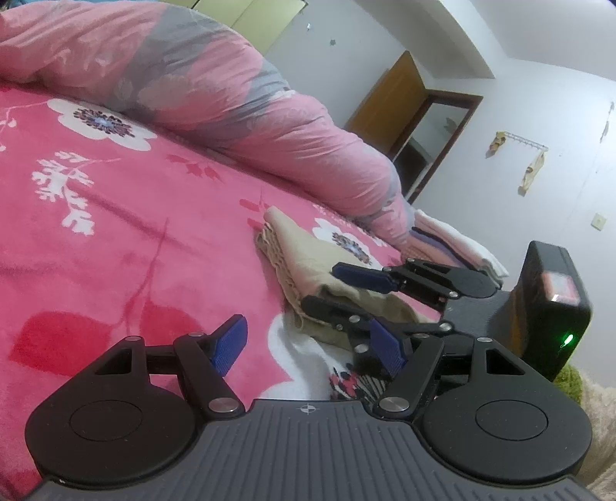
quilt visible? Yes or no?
yes
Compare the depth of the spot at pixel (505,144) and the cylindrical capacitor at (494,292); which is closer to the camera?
I can't spot any cylindrical capacitor.
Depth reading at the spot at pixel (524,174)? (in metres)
Roughly 1.56 meters from the viewpoint.
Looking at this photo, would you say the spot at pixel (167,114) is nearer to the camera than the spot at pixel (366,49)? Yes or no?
yes
